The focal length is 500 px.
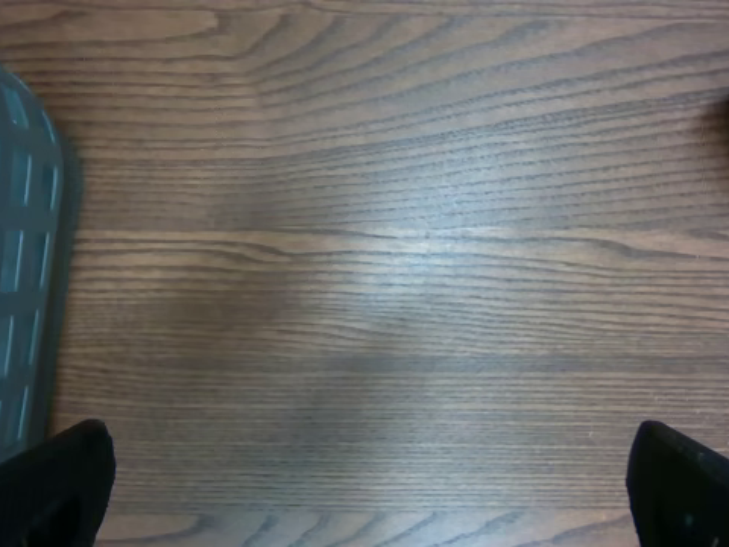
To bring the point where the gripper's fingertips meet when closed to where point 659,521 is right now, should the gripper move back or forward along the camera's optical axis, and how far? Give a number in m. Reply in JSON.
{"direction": "back", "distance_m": 0.017}

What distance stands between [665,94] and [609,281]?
0.113 meters

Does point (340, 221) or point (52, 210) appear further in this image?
point (340, 221)

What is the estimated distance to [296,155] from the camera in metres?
0.280

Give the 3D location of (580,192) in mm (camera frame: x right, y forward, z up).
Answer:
(125, 284, 47)

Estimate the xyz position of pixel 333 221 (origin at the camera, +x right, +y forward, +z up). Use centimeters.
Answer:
(-1.8, 28.1, 3.0)

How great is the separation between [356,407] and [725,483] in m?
0.228

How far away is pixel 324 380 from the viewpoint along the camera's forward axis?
28.2cm

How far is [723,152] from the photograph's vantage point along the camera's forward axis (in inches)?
11.25

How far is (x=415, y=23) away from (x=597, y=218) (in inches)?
6.02

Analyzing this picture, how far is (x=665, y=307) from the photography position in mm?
286

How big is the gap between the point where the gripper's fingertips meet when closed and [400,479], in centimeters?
20.8

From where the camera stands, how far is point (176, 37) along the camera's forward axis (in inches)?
10.90

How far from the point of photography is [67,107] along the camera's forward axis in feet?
0.906

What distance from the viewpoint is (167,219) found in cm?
27.8

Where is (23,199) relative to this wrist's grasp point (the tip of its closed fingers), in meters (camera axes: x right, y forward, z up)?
(-0.143, 0.112, 0.065)

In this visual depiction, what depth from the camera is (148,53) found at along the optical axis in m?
0.277

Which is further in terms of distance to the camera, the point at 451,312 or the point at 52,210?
the point at 451,312

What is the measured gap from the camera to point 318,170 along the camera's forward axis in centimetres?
28.0

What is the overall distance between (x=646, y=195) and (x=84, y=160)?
12.71 inches

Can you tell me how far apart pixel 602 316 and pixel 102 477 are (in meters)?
0.269

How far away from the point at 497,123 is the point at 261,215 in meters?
0.144

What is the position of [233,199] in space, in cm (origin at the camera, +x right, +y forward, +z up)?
(-7.4, 27.9, 4.2)

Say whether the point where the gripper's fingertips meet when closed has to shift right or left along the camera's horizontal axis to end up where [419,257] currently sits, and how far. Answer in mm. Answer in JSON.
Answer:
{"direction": "right", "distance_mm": 33}
